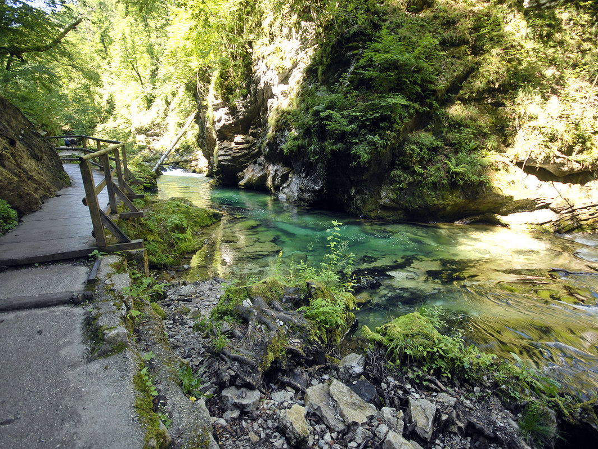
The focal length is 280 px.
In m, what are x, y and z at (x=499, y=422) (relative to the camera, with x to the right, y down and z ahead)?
(2.13, 2.10, 2.96)

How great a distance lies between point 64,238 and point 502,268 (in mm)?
9375

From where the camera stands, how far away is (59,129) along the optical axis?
12.7 meters

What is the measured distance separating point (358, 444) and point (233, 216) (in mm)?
10271

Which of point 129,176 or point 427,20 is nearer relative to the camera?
point 129,176

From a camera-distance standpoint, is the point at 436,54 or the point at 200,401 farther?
the point at 436,54

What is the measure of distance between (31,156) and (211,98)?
1465cm

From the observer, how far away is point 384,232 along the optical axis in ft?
32.2

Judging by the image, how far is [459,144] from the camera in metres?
11.0

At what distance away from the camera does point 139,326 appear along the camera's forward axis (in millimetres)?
3311

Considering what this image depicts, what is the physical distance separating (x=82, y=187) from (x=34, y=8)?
14.5ft

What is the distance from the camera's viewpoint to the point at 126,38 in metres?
29.2

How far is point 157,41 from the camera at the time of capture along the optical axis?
2993 centimetres

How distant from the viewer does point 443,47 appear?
11.7 metres

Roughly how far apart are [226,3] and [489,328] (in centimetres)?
1953

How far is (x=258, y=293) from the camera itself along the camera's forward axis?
4.16 meters

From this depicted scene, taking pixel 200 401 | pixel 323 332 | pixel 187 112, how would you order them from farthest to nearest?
pixel 187 112 > pixel 323 332 > pixel 200 401

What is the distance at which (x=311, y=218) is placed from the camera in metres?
11.6

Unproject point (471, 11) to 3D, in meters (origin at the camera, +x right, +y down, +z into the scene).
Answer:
(7.26, -8.97, 11.78)

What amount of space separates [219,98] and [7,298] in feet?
59.3

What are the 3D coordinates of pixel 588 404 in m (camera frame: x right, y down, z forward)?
(3.24, 2.02, 3.12)

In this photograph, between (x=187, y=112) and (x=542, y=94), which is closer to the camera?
(x=542, y=94)

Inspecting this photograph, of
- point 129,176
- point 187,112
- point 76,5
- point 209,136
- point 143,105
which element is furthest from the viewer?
point 143,105
